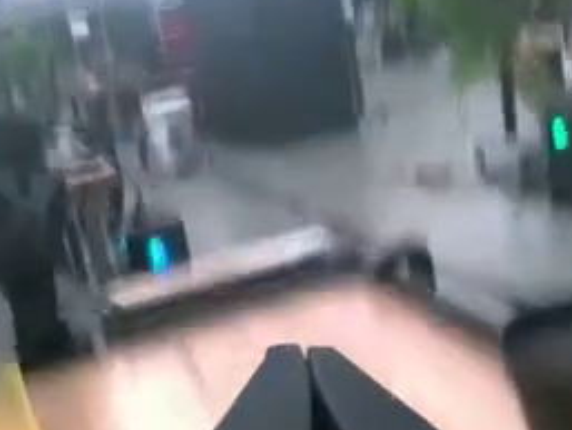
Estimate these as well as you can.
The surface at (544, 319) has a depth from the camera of 46 centimetres.
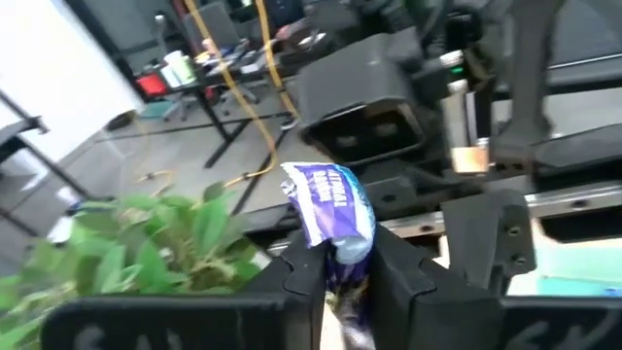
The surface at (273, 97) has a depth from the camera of 436 centimetres.
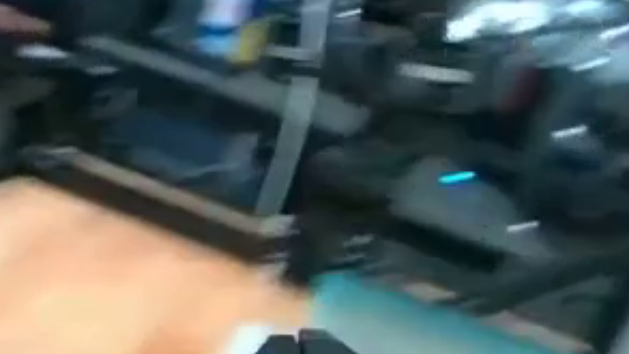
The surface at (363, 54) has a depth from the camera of 63 centimetres.
